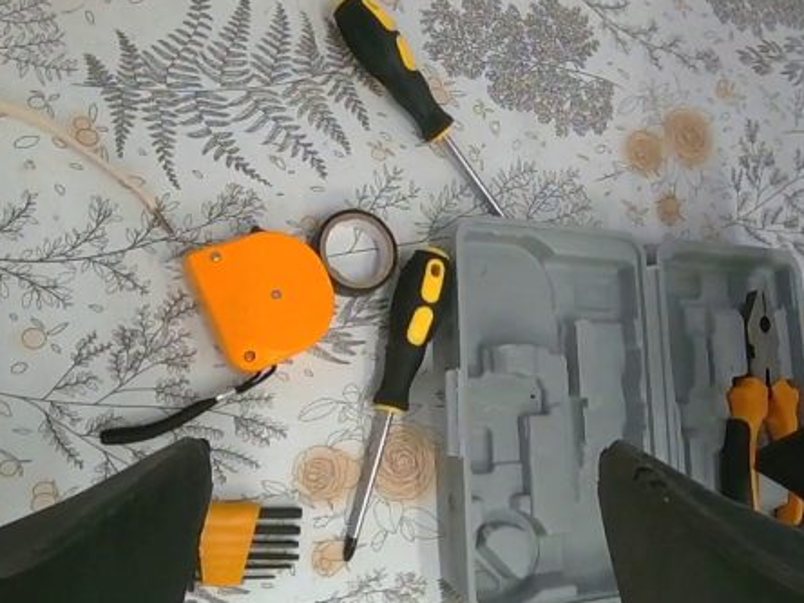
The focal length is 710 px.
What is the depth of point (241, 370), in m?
0.33
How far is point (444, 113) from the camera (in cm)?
36.6
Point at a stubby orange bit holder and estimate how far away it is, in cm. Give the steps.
Position in the image: (239, 540)
Opposite edges: (246, 580), (252, 503)
Size in the image = √((252 - 246)² + (580 - 503)²) = 77 px
Actual size ≈ 3.6 cm
Depth = focal length × actual size / size in the image = 710 × 3.6 / 77 = 33.2 cm
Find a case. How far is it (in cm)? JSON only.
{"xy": [560, 395], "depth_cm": 37.5}
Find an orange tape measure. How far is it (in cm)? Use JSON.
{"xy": [259, 296], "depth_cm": 31.4}
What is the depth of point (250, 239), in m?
0.32
